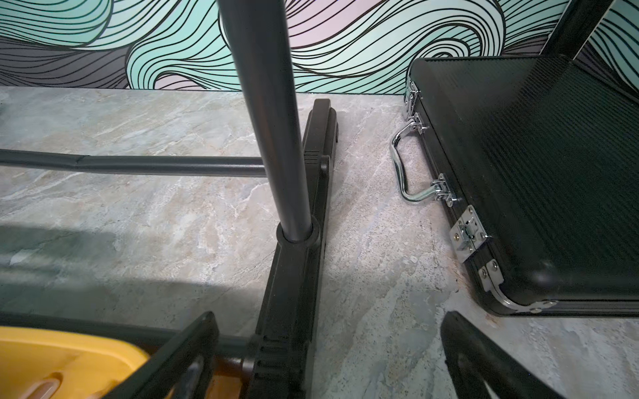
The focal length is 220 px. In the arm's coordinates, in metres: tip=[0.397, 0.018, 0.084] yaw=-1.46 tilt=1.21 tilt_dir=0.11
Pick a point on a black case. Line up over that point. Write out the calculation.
Black case: pixel (536, 172)
Spot straight below the gripper: (326, 363)
Offset right in the picture ≈ 0.170 m
Offset up in the picture ≈ 0.113 m
Picture right, in the arm's axes = (cos(yaw), sin(yaw)) = (cos(-1.46), sin(-1.46)) = (0.111, -0.994)
Picture up, in the arm's axes = (-sin(yaw), cos(yaw)) = (0.994, 0.111)
Move = offset right × picture right + offset up × picture up = 0.170 × (0.111, -0.994) + 0.113 × (0.994, 0.111) = (0.131, -0.156) m
New position = tip + move = (0.397, 0.018) + (0.131, -0.156) = (0.528, -0.138) m
Distance to move = √(0.131² + (-0.156)²) = 0.204 m
Already lined up (within 0.02 m)? 0.204 ≥ 0.02, so no
